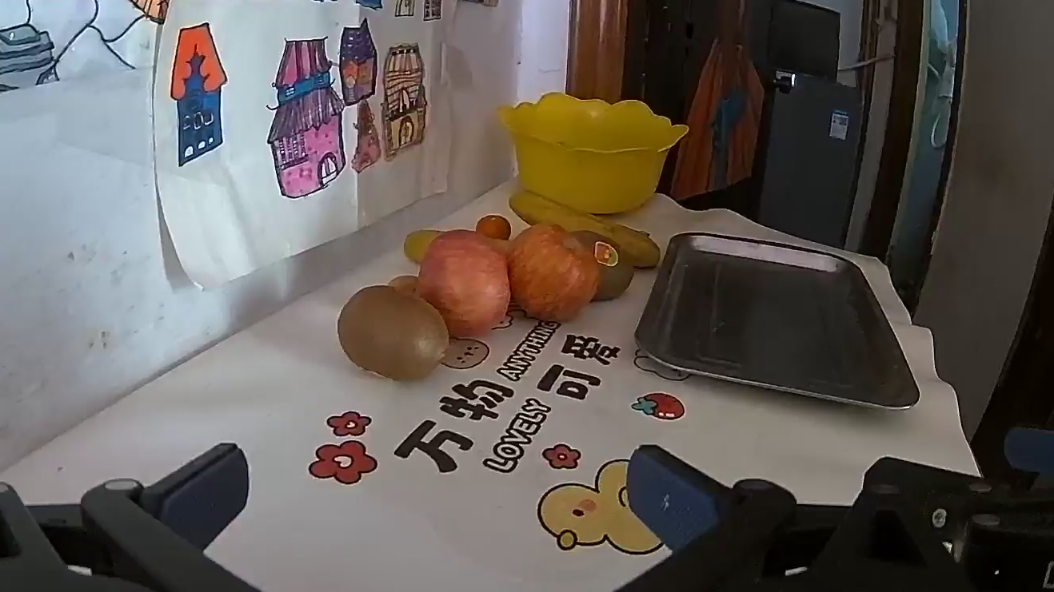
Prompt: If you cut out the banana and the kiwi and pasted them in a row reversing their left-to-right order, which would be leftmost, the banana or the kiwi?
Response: the banana

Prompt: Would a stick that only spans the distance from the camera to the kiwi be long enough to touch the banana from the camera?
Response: no

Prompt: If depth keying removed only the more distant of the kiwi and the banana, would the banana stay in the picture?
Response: no

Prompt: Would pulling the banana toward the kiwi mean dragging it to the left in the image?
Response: yes

